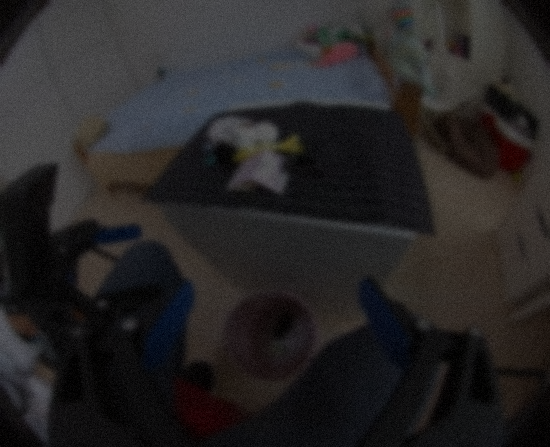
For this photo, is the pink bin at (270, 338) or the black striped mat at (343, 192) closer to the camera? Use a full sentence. Of the two, the pink bin at (270, 338) and the black striped mat at (343, 192), the one nearest the camera is the black striped mat.
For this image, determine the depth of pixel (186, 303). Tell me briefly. In camera coordinates, pixel (186, 303) has a depth of 9cm.
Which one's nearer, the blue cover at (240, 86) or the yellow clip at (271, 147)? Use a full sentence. Checking the blue cover at (240, 86) against the yellow clip at (271, 147), the one with less depth is the yellow clip.
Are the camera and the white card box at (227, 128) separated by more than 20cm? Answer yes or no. yes
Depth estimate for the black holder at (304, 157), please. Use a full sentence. In camera coordinates, the black holder at (304, 157) has a depth of 27cm.
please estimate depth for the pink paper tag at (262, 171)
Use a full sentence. The camera depth at the pink paper tag at (262, 171) is 26cm.
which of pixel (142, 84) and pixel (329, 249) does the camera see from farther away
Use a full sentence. Of pixel (142, 84) and pixel (329, 249), the more distant from the viewpoint is pixel (142, 84).
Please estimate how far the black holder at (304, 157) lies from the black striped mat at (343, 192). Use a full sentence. The real-world distance between the black holder at (304, 157) and the black striped mat at (343, 192) is approximately 7cm.
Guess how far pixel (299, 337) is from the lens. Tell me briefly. From the lens, pixel (299, 337) is about 54cm away.
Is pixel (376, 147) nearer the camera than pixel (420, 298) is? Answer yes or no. yes
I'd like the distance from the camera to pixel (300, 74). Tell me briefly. Pixel (300, 74) appears at a camera distance of 81cm.
